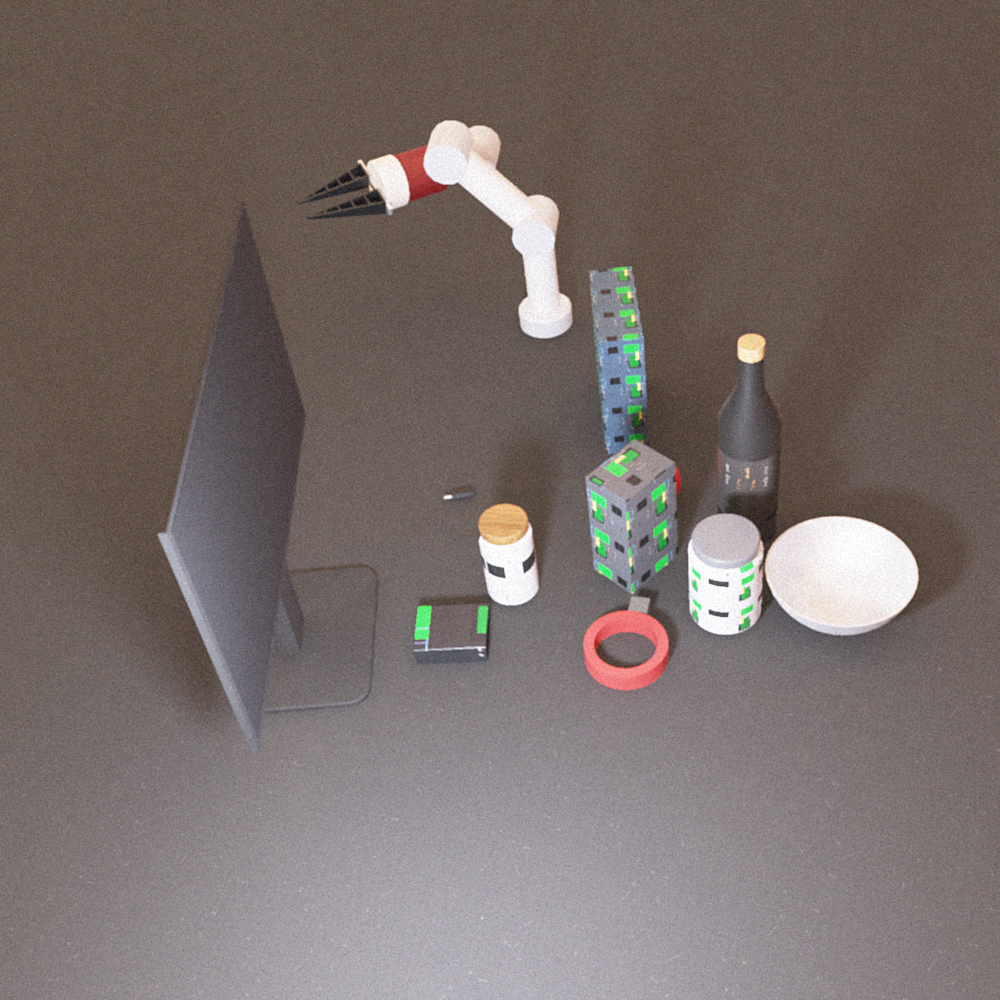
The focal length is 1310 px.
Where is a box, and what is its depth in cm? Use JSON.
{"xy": [633, 515], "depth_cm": 155.1}
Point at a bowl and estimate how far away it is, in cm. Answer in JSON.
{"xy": [841, 574], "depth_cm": 161.6}
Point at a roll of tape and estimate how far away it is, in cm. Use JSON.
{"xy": [631, 674], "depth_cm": 152.1}
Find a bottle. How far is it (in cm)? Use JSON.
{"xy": [750, 444], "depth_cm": 154.7}
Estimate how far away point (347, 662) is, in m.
1.601
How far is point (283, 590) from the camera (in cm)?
156.3
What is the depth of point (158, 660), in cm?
165.1
